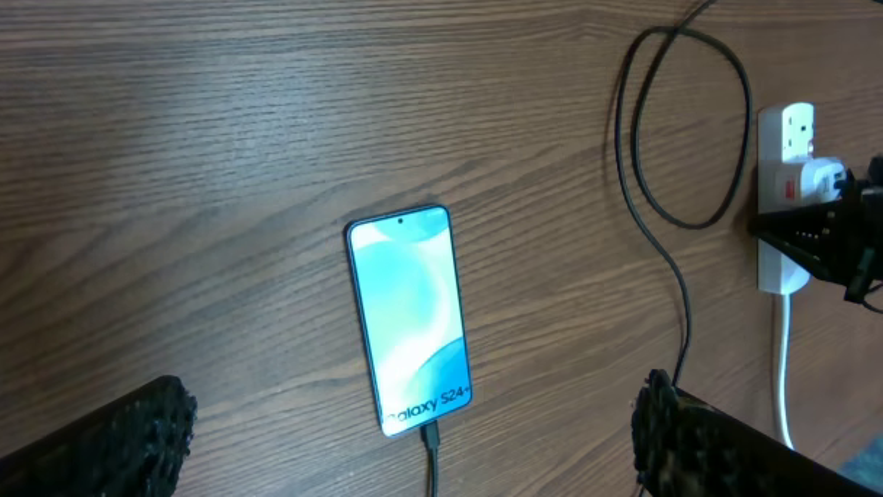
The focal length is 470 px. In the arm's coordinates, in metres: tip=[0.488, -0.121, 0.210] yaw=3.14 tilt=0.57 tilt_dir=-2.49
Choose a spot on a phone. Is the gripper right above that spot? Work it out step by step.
Phone: pixel (400, 243)
Going straight down, the gripper lands at: (255, 252)
Offset right in the picture ≈ 0.091 m
Offset up in the picture ≈ 0.002 m
Picture right, in the arm's axes = (cos(yaw), sin(yaw)) = (cos(3.14), sin(3.14)) = (-1.000, 0.002)
Picture up, in the arm's axes = (-sin(yaw), cos(yaw)) = (-0.002, -1.000)
Move = offset right × picture right + offset up × picture up = 0.091 × (-1.000, 0.002) + 0.002 × (-0.002, -1.000) = (-0.091, -0.002) m
New position = tip + move = (0.488, -0.121) + (-0.091, -0.002) = (0.397, -0.123) m
Length of the move = √((-0.091)² + (-0.002)²) = 0.091 m
Lined up (within 0.02 m)? 0.091 ≥ 0.02, so no
